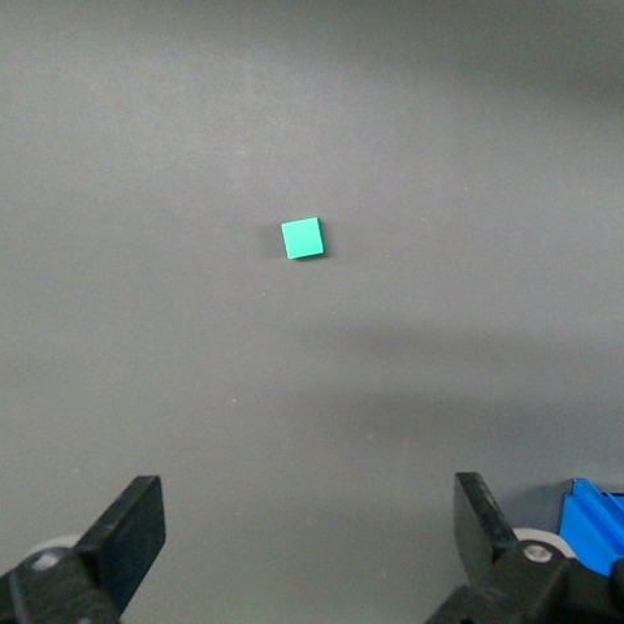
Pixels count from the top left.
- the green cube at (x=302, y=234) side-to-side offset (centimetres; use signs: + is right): -3.1
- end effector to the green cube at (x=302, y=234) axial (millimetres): 359
